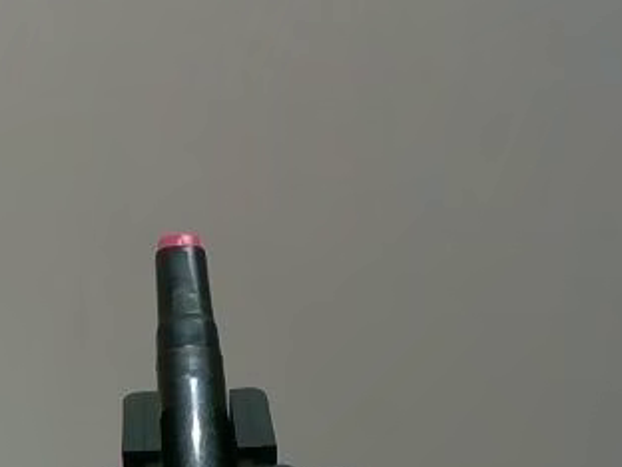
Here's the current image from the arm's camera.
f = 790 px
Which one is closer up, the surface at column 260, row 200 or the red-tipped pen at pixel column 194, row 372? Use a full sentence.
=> In this photo, of the surface at column 260, row 200 and the red-tipped pen at pixel column 194, row 372, the one closer to the camera is the red-tipped pen at pixel column 194, row 372.
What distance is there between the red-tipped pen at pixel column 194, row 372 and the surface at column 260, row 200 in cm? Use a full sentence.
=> Between the red-tipped pen at pixel column 194, row 372 and the surface at column 260, row 200, the distance is 13.1 centimeters.
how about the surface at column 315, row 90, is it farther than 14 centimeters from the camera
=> yep
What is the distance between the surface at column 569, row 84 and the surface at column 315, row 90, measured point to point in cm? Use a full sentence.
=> Taking depth into account, the surface at column 569, row 84 and the surface at column 315, row 90 are 7.9 centimeters apart.
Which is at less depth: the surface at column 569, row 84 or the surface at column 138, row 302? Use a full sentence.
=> Of the two, the surface at column 569, row 84 and the surface at column 138, row 302, the one nearest the camera is the surface at column 569, row 84.
